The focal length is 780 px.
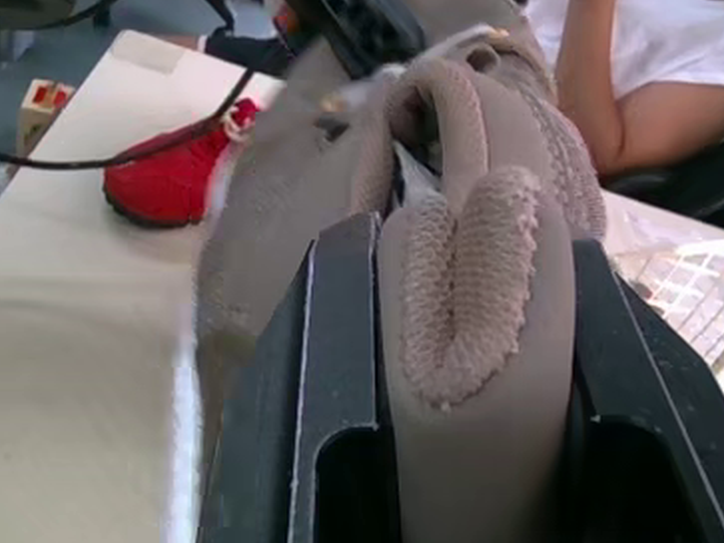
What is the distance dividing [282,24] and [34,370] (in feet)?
0.80

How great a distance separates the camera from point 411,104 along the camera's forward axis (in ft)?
0.34

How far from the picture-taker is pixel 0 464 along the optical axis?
1.264 ft

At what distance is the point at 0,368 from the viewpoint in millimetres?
422

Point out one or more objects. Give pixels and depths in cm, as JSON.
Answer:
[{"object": "seated person", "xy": [683, 8], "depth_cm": 105.0}]

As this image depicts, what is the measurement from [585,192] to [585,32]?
94.6 cm

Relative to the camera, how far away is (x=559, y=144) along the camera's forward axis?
0.345 feet

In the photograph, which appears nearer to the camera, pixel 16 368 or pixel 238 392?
pixel 238 392

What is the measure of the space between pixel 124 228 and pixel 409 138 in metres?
0.45

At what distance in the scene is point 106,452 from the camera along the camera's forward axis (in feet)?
1.34

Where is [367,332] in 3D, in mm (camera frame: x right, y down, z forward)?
(0, 5, 67)

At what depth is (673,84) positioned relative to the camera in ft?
3.08

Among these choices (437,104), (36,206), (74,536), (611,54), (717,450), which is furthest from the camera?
(611,54)

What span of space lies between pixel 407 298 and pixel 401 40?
201 mm

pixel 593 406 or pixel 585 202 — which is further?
pixel 585 202

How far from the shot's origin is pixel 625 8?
1.08m

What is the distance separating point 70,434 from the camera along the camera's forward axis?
0.41m

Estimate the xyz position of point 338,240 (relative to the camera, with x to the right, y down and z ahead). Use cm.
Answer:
(-0.3, -0.3, 8.0)
